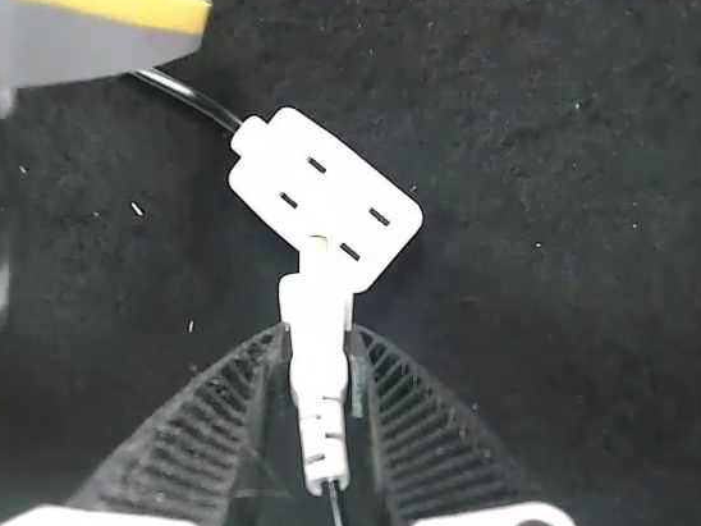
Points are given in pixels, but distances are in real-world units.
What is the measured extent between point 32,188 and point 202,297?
0.060 metres

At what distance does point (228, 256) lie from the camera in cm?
17.1

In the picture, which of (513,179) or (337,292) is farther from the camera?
(513,179)

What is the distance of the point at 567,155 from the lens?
6.42 inches

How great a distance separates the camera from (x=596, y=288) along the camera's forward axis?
0.539ft

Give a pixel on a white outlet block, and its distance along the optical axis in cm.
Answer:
[326, 207], 14.9 cm

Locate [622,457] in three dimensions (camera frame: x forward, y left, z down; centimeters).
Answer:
(16.6, -7.7, 5.5)

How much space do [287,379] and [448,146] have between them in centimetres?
8.3

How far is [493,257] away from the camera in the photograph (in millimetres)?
166

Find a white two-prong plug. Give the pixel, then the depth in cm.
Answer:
(316,311), 12.5 cm

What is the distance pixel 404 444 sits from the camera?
9.4 centimetres

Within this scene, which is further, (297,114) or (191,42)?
(297,114)

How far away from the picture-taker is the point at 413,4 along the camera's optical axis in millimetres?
163

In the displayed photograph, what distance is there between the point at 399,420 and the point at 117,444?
11.3cm

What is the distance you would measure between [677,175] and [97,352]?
174 mm

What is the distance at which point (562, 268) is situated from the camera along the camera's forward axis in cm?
16.5

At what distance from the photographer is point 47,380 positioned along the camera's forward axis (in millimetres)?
176

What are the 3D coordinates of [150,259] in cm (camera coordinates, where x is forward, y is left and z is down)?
(17.3, 5.9, -0.1)

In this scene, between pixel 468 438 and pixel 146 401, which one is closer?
pixel 468 438
